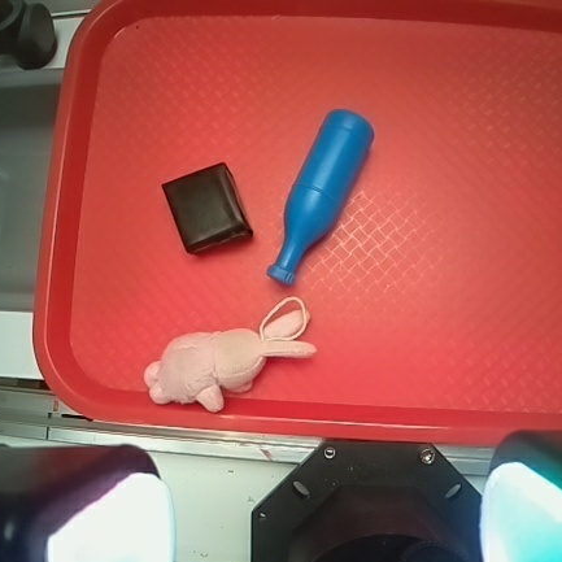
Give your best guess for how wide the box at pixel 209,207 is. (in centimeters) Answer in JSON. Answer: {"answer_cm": 4.4}
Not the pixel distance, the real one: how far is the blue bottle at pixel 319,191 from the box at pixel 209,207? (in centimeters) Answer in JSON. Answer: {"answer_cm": 7.3}
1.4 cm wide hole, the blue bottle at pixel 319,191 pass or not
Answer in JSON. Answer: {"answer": false}
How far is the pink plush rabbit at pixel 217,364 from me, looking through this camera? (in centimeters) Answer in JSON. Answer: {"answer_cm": 25.9}
